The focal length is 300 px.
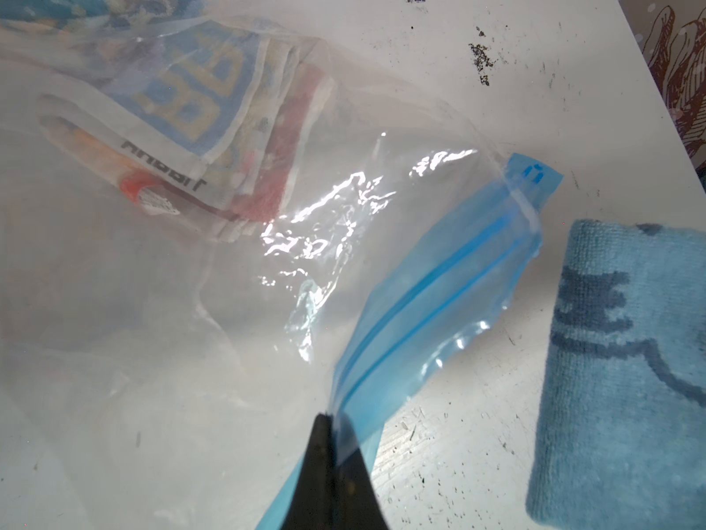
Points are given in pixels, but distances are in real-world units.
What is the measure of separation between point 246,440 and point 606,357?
209mm

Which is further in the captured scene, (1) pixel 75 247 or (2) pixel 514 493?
(2) pixel 514 493

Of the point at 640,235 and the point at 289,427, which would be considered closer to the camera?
the point at 640,235

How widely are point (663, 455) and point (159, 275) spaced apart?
0.932ft

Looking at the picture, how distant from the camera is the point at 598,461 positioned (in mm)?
150

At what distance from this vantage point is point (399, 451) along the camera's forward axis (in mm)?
231

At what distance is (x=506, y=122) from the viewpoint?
327mm

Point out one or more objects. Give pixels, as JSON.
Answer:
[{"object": "vacuum bag", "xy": [183, 275]}]

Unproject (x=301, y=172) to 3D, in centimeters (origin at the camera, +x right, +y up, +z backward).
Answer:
(-4.1, 6.7, -22.5)

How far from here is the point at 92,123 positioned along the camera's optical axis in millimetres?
184

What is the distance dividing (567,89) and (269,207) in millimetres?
383

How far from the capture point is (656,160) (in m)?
0.405

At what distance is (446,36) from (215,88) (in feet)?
0.821

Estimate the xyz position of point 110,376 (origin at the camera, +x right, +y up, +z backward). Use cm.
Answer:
(-15.2, -6.5, -17.4)

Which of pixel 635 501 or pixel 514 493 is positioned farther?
pixel 514 493

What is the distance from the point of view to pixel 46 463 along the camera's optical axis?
15.8cm

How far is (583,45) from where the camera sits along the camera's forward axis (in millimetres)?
396

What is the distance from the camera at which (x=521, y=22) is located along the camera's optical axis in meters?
0.364
